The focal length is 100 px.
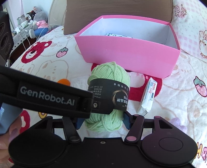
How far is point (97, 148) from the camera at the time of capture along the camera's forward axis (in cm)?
5.0

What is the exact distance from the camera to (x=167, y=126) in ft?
0.213

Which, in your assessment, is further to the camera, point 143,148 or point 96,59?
point 96,59

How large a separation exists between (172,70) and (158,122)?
0.193 metres

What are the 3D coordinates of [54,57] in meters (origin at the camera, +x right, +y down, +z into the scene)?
(-0.223, -0.149, 0.392)

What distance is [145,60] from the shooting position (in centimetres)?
21.6

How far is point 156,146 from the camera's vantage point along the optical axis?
44mm

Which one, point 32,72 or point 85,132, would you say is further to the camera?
point 32,72

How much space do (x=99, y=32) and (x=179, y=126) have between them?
412 mm

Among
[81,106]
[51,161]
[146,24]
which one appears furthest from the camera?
[146,24]

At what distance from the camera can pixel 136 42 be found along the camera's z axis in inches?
7.23

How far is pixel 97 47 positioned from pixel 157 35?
262 millimetres

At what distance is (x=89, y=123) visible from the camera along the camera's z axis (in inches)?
5.03

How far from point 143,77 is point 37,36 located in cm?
114.4

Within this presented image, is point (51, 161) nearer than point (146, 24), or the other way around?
point (51, 161)

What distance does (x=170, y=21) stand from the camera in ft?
0.932

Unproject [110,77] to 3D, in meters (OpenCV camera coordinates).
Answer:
(0.011, -0.017, 0.137)

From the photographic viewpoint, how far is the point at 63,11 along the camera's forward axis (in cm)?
60.5

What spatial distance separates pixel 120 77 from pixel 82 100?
9.0 centimetres

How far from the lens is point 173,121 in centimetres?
14.8

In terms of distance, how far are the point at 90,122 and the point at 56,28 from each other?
0.841 meters

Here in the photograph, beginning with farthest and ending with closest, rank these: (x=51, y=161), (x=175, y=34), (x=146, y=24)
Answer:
1. (x=146, y=24)
2. (x=175, y=34)
3. (x=51, y=161)

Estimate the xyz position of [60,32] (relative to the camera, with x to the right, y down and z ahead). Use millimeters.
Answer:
(-304, -409, 555)
